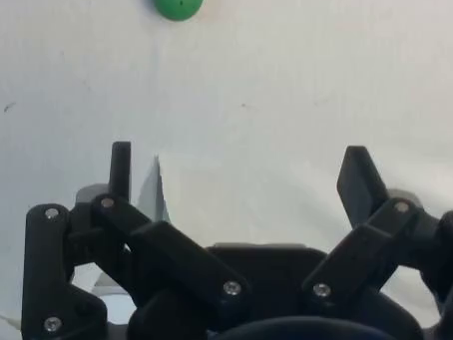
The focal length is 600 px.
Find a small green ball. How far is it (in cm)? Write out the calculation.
Pixel: (176, 5)
Endpoints: (156, 5), (201, 5)
Span in the image = 201 - 156 = 45 px
Actual span ≈ 3.6 cm
Depth = focal length · actual span / span in the image = 600 · 3.6 / 45 = 48.0 cm
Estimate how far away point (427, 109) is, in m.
0.586
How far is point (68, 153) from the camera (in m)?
0.621
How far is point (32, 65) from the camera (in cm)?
55.8
